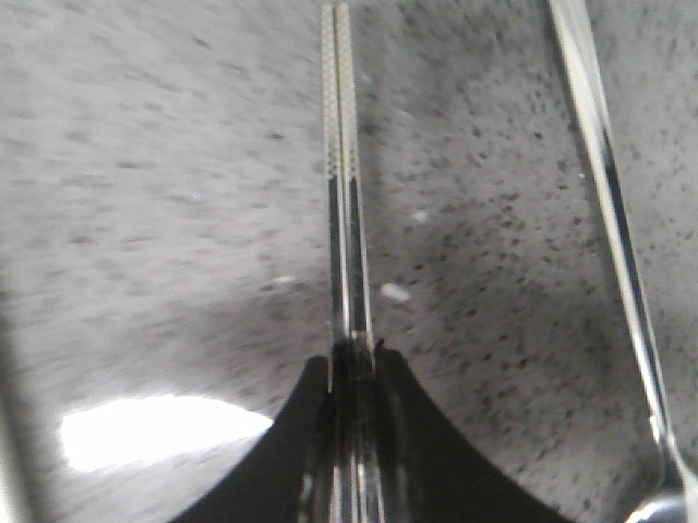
**Question:** Tell me the distance between the camera and the surface at (305, 278). [cm]
**Answer:** 14.7 centimeters.

**Question:** Compute the depth of the surface at (438, 333) in camera coordinates. [cm]
**Answer:** 14.7 centimeters.

**Question:** What's the range from the camera to the surface at (339, 182)? [cm]
**Answer:** 14.5 centimeters.

**Question:** The surface at (305, 278) to the surface at (438, 333), how far? [cm]
**Answer:** 4.0 centimeters.

**Question:** At what distance from the camera does the surface at (537, 360) appear? [cm]
**Answer:** 14.8 centimeters.

**Question:** What depth does the camera see the surface at (24, 458) at? [cm]
**Answer:** 14.9 centimeters.

